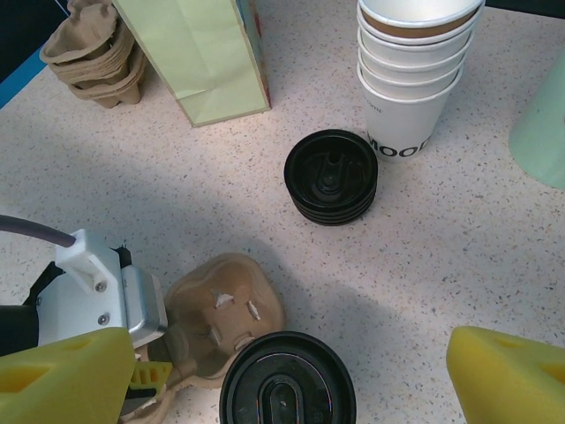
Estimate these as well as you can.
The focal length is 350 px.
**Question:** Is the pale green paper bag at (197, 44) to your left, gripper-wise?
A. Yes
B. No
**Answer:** A

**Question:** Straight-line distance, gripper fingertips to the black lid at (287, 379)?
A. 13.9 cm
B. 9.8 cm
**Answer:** A

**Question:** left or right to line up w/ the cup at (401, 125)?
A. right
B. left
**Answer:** A

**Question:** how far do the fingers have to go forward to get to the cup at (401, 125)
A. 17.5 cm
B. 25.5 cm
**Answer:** B

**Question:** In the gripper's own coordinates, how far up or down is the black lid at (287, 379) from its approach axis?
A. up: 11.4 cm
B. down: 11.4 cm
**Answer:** B

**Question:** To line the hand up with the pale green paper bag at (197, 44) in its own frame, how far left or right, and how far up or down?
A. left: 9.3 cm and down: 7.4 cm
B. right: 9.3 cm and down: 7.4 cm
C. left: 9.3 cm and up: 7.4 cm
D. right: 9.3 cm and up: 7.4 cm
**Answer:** C

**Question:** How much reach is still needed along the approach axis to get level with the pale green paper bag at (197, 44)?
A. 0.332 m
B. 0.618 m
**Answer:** A

